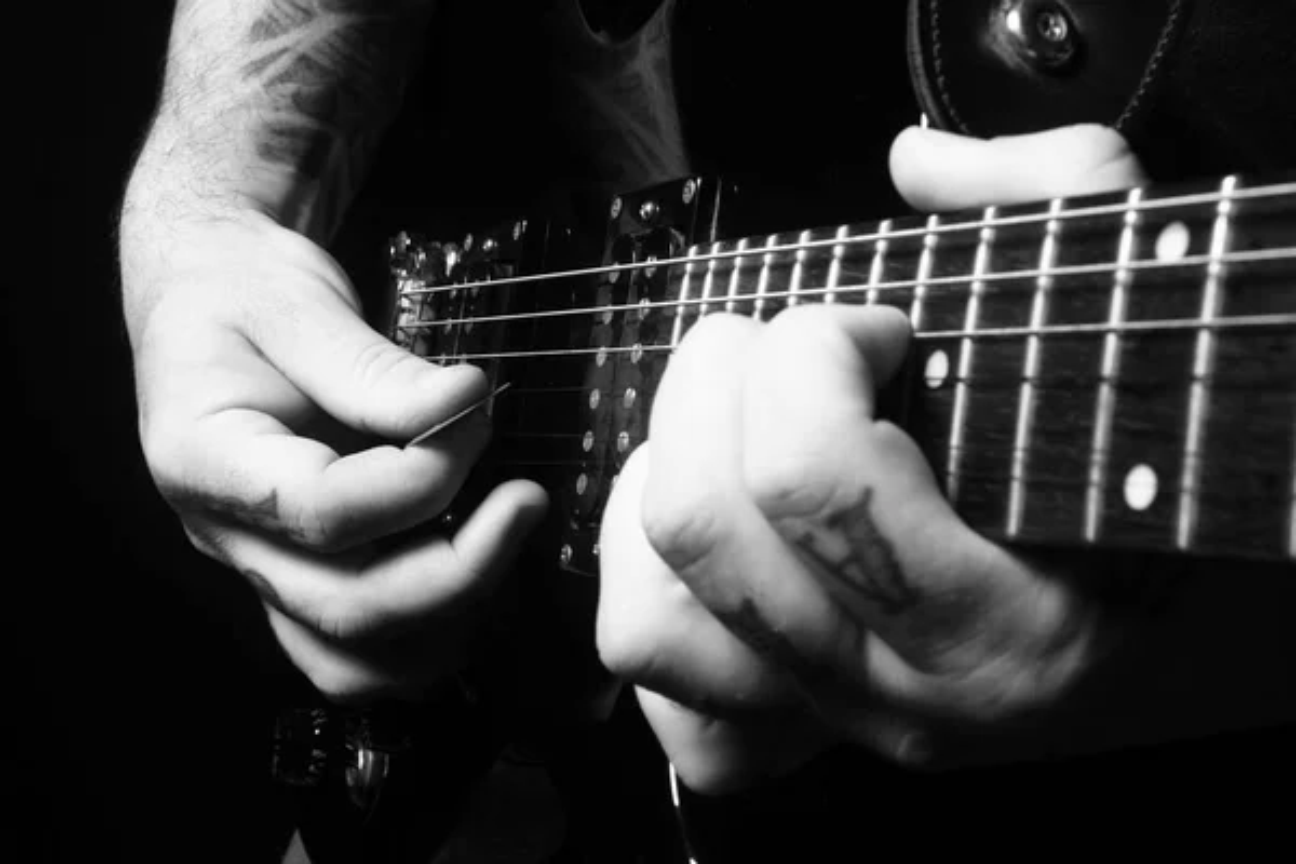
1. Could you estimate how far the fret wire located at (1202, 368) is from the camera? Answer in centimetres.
22.3 centimetres
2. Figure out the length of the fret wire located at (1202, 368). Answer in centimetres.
5.2 centimetres
